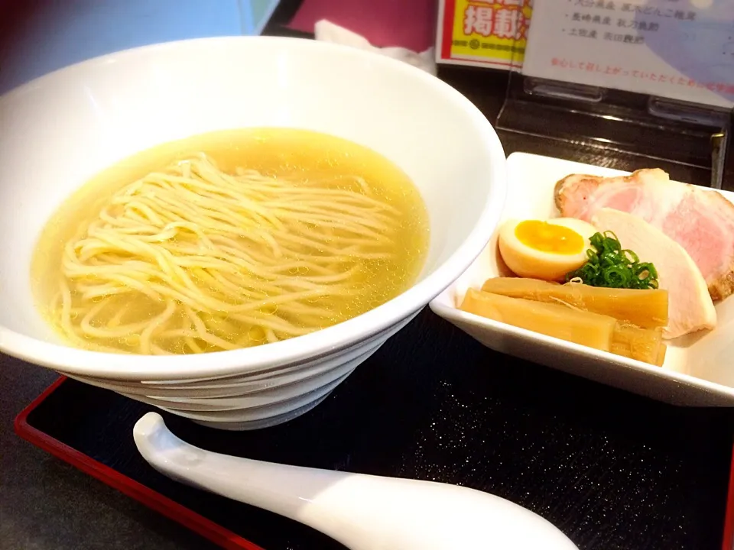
Prompt: Quick question, how long is the yellow soup in centimeters?
Response: 17.7 centimeters

Prompt: What distance is the yellow soup from the camera at in centimeters?
Response: 38.1 centimeters

Prompt: How long is the boiled egg half from one end to the other in centimeters?
Response: 4.6 centimeters

Prompt: What is the distance between the camera and the chopped green onion in centimeters?
Response: 41.0 centimeters

